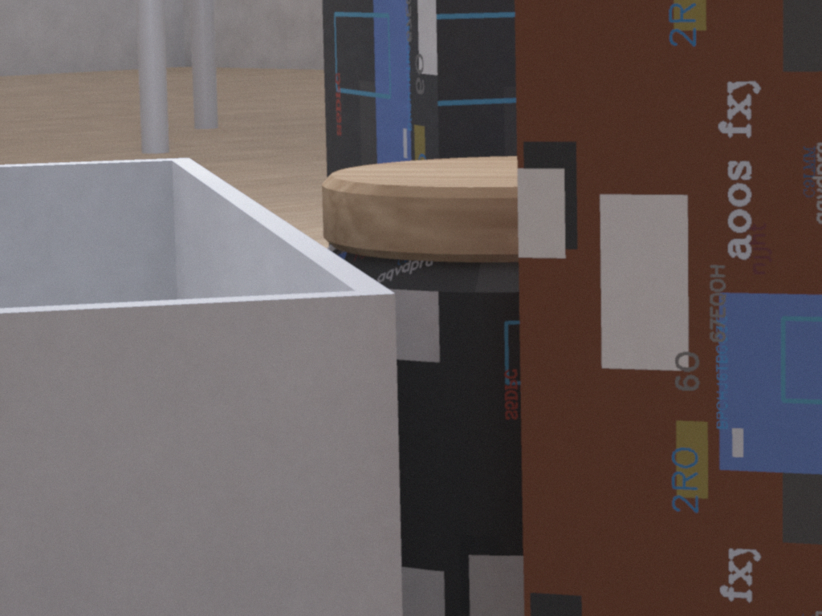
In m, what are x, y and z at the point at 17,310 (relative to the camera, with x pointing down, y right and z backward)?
(0.000, -0.060, -0.352)

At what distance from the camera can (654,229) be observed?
34.0cm

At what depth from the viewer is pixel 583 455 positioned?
0.35m

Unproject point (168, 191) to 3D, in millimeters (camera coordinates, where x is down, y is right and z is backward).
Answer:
(-33, -68, -648)

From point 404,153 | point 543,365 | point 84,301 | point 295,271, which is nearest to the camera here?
point 543,365

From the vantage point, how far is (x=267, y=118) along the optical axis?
2891mm

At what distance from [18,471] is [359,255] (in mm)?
130

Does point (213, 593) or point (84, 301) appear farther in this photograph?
point (84, 301)

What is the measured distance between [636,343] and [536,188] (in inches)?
1.08

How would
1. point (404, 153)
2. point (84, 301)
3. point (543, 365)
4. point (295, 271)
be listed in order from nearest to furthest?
point (543, 365), point (295, 271), point (404, 153), point (84, 301)

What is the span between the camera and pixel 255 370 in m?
0.36

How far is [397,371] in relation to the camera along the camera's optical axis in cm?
45.6

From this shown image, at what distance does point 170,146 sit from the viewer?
7.967 ft

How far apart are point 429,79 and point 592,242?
236mm

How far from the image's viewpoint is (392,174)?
48.4cm

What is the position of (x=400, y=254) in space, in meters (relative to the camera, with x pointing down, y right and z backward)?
(-0.011, -0.002, -0.458)

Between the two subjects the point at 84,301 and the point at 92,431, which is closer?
the point at 92,431

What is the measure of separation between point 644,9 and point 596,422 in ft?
0.20

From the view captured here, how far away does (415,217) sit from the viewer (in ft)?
1.49

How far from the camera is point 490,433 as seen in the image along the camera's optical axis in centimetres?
45.1

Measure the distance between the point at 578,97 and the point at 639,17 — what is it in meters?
0.01

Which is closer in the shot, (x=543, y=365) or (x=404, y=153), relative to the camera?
(x=543, y=365)

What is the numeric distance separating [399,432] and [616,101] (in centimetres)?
13.5
